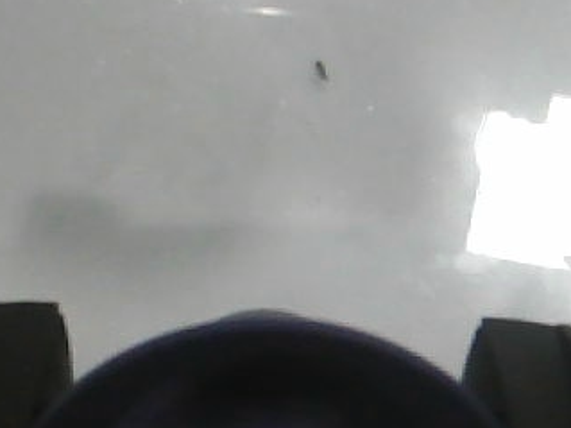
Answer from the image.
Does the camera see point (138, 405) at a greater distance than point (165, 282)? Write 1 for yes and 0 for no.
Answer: 0
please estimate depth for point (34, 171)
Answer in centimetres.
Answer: It's about 14.7 centimetres away.
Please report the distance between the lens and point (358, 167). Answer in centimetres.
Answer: The camera is 14.9 centimetres from point (358, 167).
